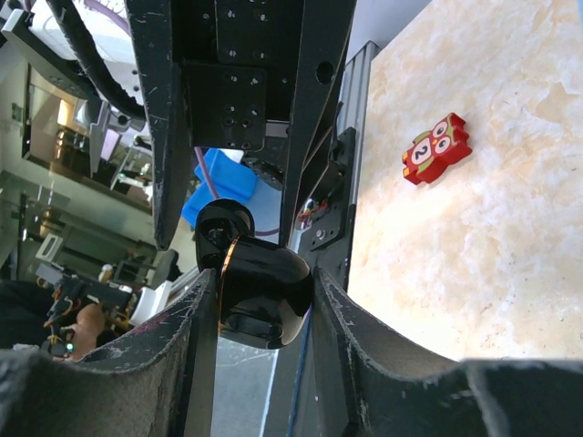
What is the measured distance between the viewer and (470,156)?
14.74 inches

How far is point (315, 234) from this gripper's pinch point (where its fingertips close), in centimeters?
40.6

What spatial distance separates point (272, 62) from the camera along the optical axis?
189mm

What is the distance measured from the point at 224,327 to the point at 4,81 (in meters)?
5.239

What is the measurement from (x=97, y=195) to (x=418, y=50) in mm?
5159

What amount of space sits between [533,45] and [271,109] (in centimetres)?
29.8

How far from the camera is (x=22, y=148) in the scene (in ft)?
14.918

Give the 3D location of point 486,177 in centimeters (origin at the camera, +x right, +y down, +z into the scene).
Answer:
(16.9, -3.6, 34.6)

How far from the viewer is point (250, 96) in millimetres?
200

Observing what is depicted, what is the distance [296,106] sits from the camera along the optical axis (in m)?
0.165

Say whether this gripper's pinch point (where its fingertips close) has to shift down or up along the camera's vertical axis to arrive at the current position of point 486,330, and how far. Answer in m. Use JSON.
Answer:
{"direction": "down", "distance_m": 0.058}

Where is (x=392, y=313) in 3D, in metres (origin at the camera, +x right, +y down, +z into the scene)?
(0.094, 0.090, 0.373)

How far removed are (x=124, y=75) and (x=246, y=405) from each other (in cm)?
44.7

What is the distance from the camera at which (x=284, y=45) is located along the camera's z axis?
0.602 ft

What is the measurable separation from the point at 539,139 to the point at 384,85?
312 millimetres

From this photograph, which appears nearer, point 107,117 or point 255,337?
point 255,337

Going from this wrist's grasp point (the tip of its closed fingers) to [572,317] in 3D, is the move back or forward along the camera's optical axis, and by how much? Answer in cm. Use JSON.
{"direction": "forward", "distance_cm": 9.2}

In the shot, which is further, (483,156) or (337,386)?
(483,156)

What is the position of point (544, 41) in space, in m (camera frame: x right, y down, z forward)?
(0.225, -0.158, 0.356)

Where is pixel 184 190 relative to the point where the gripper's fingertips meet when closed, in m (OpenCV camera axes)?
(-0.042, -0.035, 0.036)

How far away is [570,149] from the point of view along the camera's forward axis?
0.289 metres

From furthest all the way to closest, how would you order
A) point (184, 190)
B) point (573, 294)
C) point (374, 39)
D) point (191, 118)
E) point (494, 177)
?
1. point (374, 39)
2. point (494, 177)
3. point (573, 294)
4. point (191, 118)
5. point (184, 190)

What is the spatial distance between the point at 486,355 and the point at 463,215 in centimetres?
12.4

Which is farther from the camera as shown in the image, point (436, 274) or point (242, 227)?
point (436, 274)

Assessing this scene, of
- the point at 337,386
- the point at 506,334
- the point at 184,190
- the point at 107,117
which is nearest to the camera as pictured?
the point at 337,386

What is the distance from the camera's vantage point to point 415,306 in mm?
352

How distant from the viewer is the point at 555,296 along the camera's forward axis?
254 millimetres
